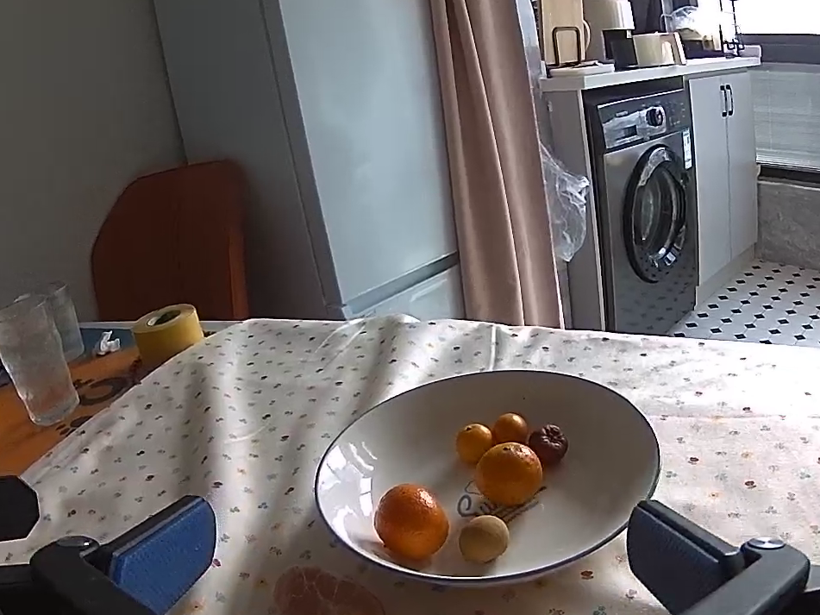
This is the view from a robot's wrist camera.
### If the items were listed from top to bottom as they appear in the image, would the small fruit at pixel 410,520 come after the yellow tape roll?
yes

### From the camera's view, does putting your hand on the right side of the yellow tape roll and pushing move the yellow tape roll toward the small fruit at pixel 410,520?
no

### If the picture were rotated 90 degrees to the left, would the small fruit at pixel 410,520 sit above or below the yellow tape roll?
above

### If the lens is focused on the yellow tape roll, should I tell the photographer to turn the focus farther or nearer to sharpen the small fruit at pixel 410,520?
nearer

### If the yellow tape roll and the small fruit at pixel 410,520 swapped places, would the yellow tape roll look smaller to the camera afterward?
no

